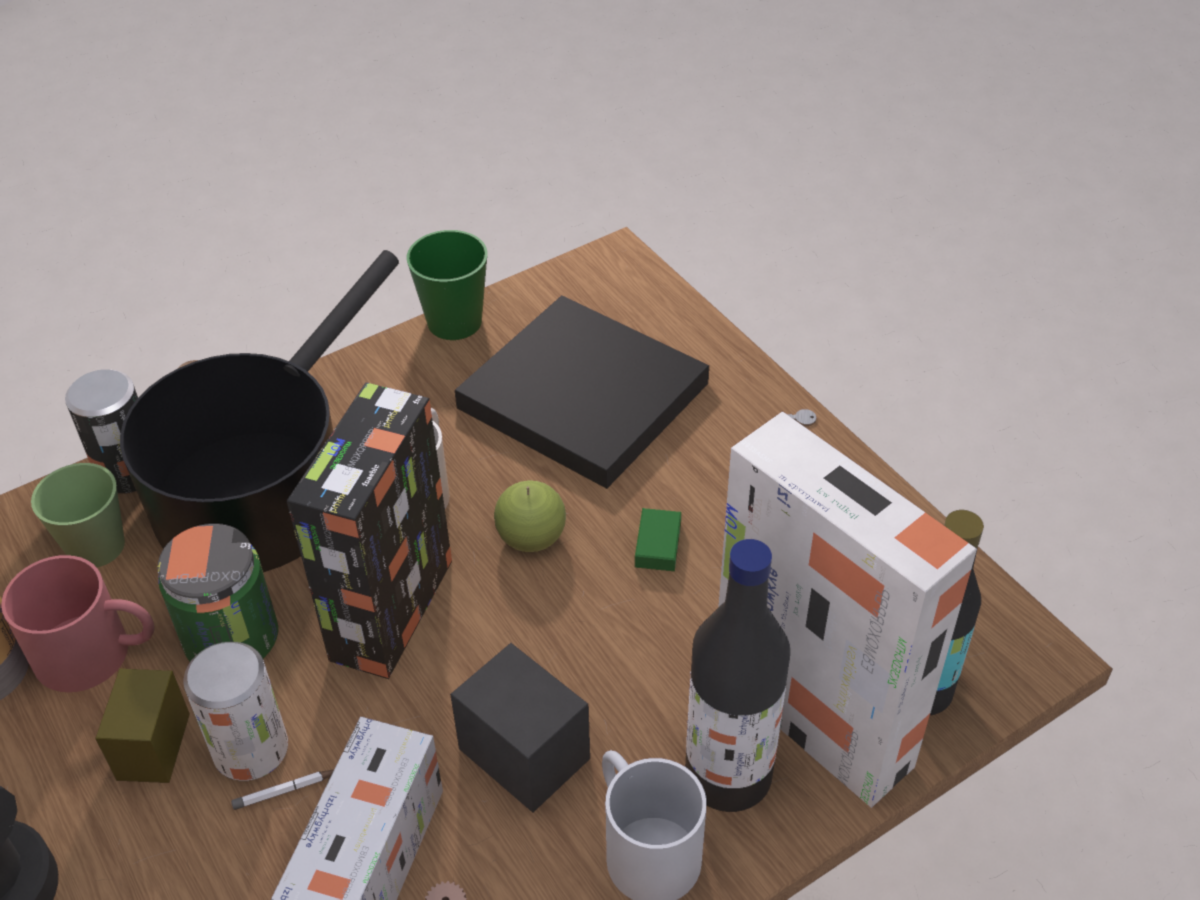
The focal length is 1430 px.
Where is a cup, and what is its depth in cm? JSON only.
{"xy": [78, 502], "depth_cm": 141.8}
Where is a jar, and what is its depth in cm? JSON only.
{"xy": [216, 590], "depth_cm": 123.6}
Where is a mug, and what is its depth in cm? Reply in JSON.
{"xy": [653, 818], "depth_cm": 121.0}
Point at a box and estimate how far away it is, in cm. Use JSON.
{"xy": [583, 390], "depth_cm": 152.8}
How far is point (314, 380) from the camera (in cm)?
142.1
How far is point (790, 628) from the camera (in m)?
1.167
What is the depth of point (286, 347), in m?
2.941
